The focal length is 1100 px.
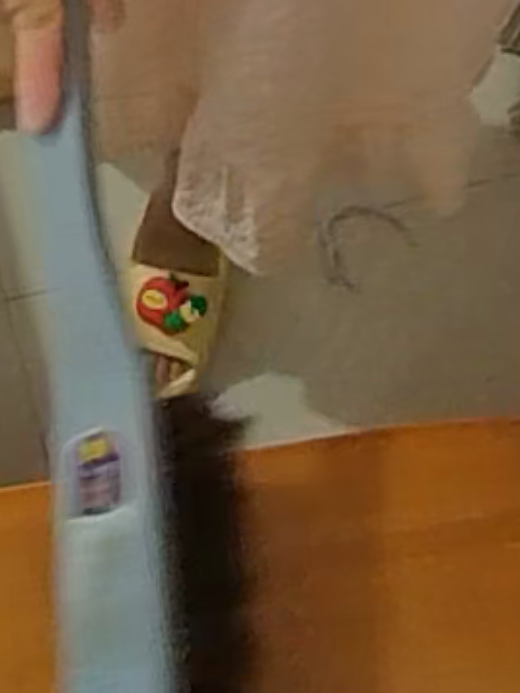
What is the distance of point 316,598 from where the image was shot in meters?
0.539

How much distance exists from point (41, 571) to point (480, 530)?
0.732ft

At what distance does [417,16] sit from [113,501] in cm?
30.2

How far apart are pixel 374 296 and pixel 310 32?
58.6 centimetres

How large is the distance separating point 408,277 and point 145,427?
0.768 m

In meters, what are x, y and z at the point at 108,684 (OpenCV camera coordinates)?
(-0.057, 0.126, 0.406)

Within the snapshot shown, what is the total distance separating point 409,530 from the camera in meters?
0.554

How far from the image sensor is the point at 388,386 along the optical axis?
111.9cm

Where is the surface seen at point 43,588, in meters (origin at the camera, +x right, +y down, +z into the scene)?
(-0.112, 0.126, 0.563)

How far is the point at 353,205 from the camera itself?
3.719 feet

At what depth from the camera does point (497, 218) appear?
1209 millimetres

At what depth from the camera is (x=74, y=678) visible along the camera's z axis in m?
0.411

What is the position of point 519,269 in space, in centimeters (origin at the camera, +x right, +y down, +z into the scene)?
(27.3, -8.2, 120.7)

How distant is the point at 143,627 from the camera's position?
1.332 feet

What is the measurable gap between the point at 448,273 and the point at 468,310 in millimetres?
44

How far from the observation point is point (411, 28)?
0.570 meters

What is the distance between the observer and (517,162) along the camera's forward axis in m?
1.233
